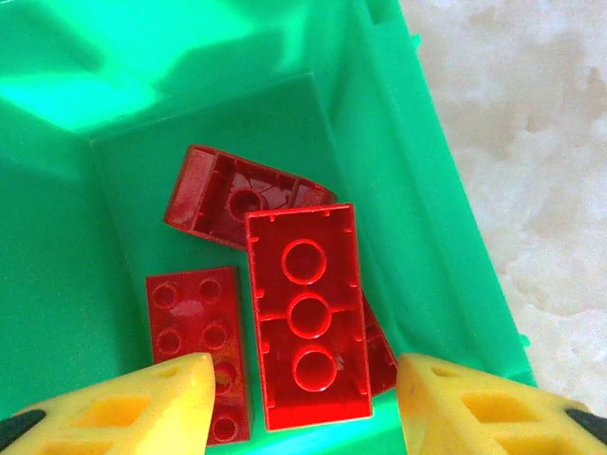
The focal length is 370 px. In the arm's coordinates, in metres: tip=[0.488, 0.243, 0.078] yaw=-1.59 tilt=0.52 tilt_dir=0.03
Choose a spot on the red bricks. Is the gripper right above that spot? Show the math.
Red bricks: pixel (309, 322)
Where the gripper would land: (307, 355)
Gap right in the image ≈ 0.001 m
Gap up in the image ≈ 0.010 m
Image right, in the arm's axes = (cos(yaw), sin(yaw)) = (cos(-1.59), sin(-1.59)) = (-0.019, -1.000)
Image up, in the arm's axes = (-sin(yaw), cos(yaw)) = (1.000, -0.019)
Move = gap right * image right + gap up * image up = 0.001 * (-0.019, -1.000) + 0.010 * (1.000, -0.019) = (0.010, -0.001) m
Goal = tip + move = (0.488, 0.243) + (0.010, -0.001) = (0.498, 0.242) m
Distance to move = sqrt(0.010^2 + (-0.001)^2) = 0.010 m
Lined up (within 0.02 m)? 0.010 < 0.02, so yes
